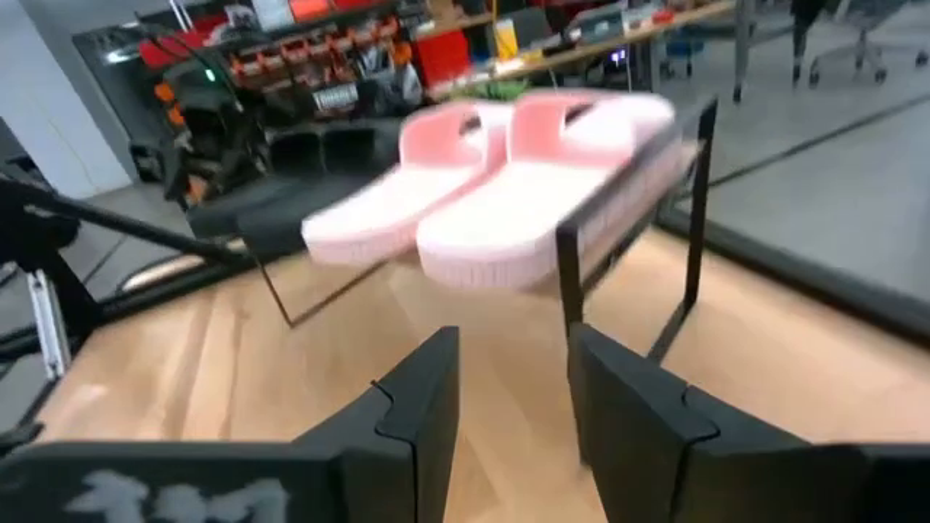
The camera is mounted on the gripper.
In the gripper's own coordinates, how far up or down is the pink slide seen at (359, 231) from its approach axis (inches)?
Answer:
1.0 inches down.
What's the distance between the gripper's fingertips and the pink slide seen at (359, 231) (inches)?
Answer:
7.6 inches.
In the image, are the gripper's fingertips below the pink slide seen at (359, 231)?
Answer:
Yes.
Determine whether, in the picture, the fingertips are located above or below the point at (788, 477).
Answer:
Above.
